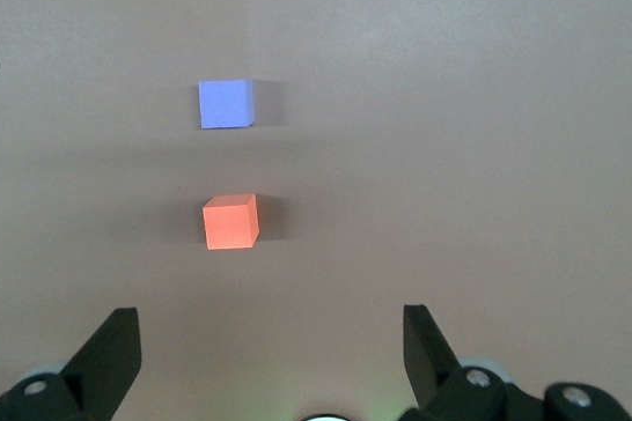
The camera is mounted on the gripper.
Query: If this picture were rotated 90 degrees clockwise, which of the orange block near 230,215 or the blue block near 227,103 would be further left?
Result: the orange block
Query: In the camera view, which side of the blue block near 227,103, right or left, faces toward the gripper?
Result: right
